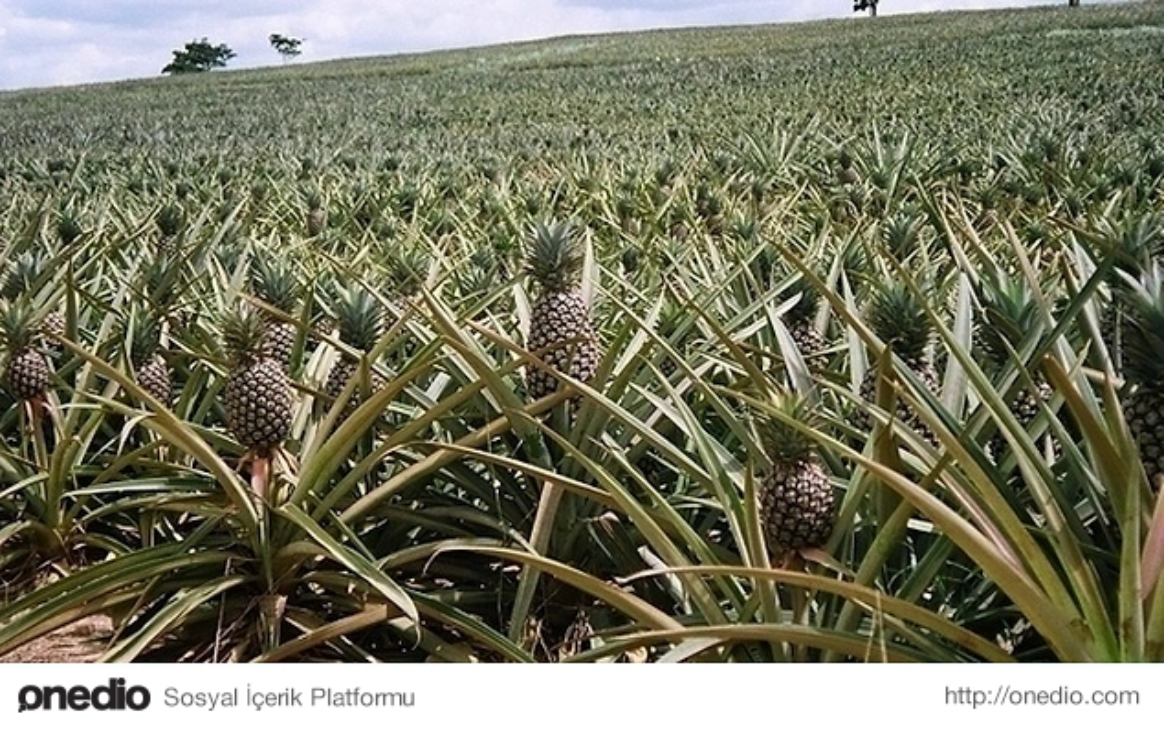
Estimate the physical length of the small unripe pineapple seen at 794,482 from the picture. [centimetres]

I'd guess 22.3 centimetres.

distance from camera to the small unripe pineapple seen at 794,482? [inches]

It's about 98.1 inches away.

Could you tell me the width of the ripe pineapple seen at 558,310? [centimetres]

About 10.1 centimetres across.

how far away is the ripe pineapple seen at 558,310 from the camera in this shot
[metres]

3.086 metres from the camera.

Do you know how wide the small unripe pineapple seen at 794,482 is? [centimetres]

It measures about 9.8 centimetres.

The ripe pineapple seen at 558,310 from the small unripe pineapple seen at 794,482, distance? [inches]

Close to 29.0 inches.

